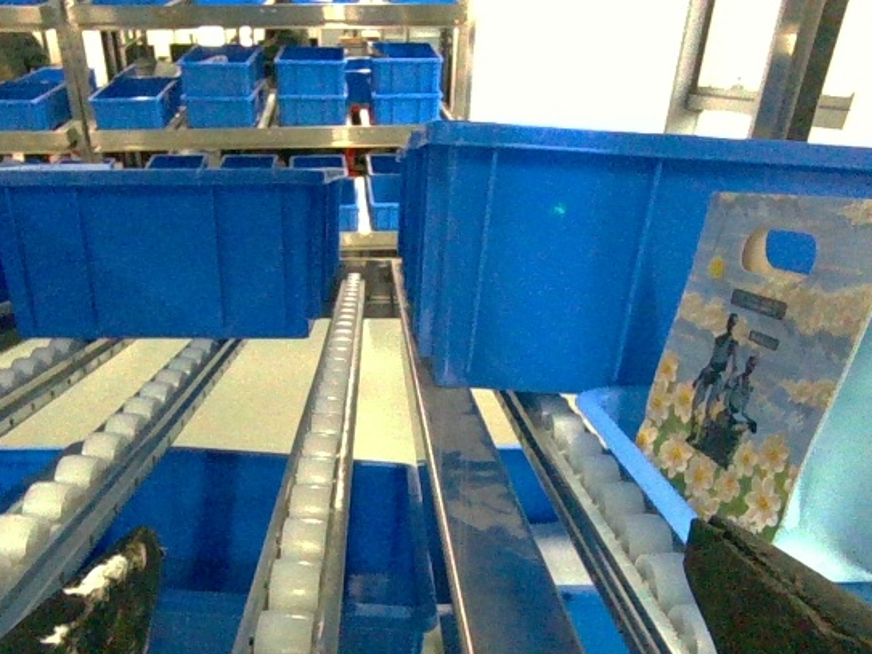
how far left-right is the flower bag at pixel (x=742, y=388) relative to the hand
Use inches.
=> 6.3 inches to the right.
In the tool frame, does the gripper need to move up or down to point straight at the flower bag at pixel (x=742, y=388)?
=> Down.
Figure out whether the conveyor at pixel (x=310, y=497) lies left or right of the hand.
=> Left.
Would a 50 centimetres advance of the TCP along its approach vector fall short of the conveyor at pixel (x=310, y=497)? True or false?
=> False.
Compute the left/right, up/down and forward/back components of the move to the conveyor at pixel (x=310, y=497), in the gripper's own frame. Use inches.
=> 1.7 inches to the left; 6.4 inches down; 8.4 inches forward.
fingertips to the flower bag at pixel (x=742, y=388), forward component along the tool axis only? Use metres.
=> ~0.182 metres.
